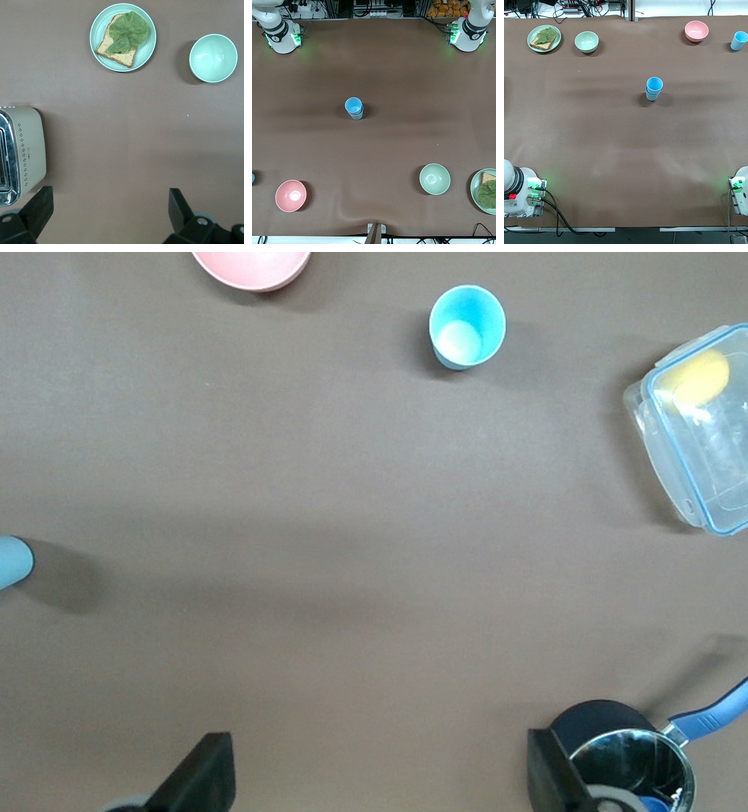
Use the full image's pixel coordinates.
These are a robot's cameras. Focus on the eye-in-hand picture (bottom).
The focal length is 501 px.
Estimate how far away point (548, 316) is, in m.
0.56
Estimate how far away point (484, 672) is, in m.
0.64
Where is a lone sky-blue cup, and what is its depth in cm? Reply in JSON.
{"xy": [466, 325], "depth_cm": 55.1}
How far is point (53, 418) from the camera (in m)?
0.57
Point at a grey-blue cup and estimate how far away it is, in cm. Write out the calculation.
Pixel: (14, 561)
Endpoints: (18, 537), (18, 583)
Size in pixels = 583 − 537 = 46 px
Actual size ≈ 5.6 cm
Depth = focal length × actual size / size in pixels = 501 × 5.6 / 46 = 61.0 cm
